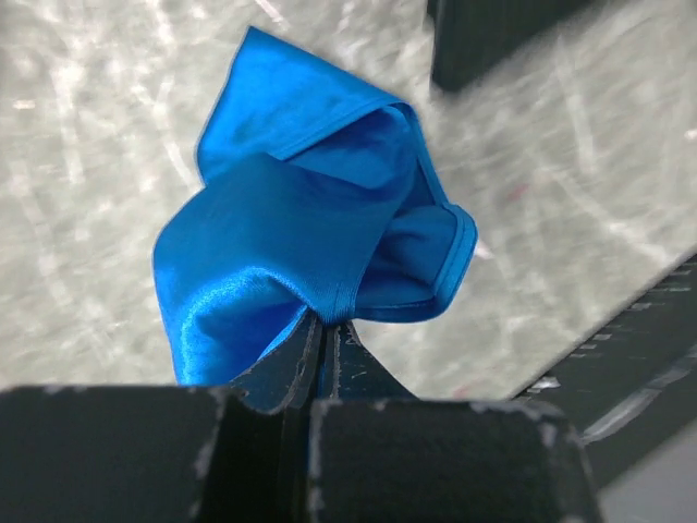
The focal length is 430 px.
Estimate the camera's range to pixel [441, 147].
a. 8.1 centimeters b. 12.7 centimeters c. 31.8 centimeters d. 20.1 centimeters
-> c
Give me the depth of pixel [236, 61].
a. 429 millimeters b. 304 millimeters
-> b
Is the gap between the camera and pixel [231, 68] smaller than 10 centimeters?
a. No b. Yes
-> a
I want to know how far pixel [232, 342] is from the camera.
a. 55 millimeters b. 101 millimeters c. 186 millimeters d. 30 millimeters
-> c
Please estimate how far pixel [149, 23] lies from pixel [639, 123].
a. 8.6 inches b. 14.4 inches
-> b
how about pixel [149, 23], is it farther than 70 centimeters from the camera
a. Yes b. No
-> b
